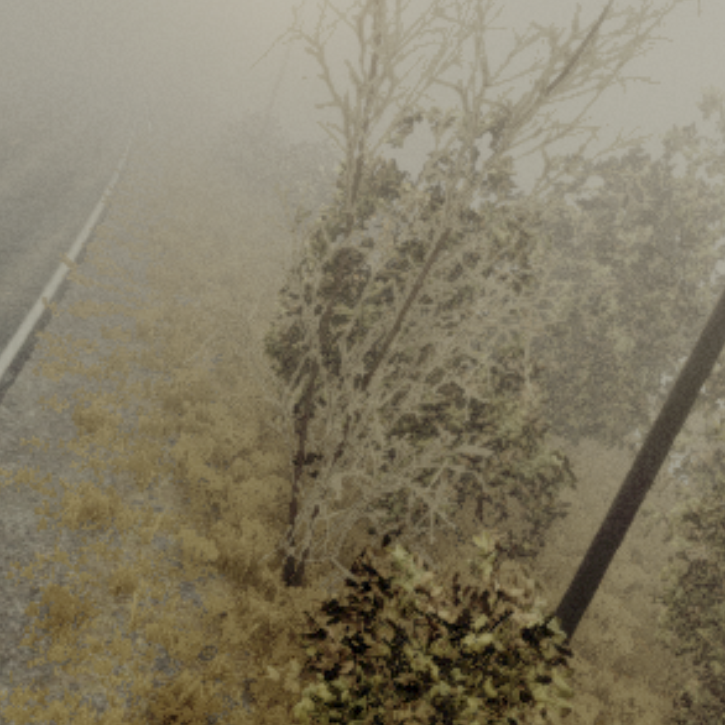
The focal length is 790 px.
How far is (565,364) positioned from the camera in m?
14.5

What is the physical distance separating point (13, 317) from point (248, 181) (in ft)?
88.3

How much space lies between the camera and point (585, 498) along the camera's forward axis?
14.7 metres

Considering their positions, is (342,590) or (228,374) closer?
(342,590)

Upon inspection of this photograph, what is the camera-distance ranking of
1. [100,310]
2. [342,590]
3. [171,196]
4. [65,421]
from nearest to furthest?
1. [342,590]
2. [65,421]
3. [100,310]
4. [171,196]

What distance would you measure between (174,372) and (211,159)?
33441mm

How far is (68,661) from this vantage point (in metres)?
7.70

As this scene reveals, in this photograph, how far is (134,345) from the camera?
15.6m

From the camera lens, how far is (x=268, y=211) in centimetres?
3426

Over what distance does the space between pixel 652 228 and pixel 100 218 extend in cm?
1641

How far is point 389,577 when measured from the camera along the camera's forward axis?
6207mm

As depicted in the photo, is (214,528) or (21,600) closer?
(21,600)

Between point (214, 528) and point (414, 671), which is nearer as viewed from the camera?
point (414, 671)

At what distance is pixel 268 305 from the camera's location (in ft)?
67.6

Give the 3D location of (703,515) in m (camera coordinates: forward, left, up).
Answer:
(8.72, -3.85, -1.70)

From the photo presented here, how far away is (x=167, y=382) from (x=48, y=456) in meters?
3.65

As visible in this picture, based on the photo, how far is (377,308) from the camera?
36.3ft

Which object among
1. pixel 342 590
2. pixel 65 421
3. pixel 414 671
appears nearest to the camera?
pixel 414 671

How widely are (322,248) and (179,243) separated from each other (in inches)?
496

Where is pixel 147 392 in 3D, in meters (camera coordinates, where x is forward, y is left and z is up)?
(13.67, 3.57, -0.45)

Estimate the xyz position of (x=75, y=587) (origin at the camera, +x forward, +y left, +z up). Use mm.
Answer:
(8676, 2974, -2331)
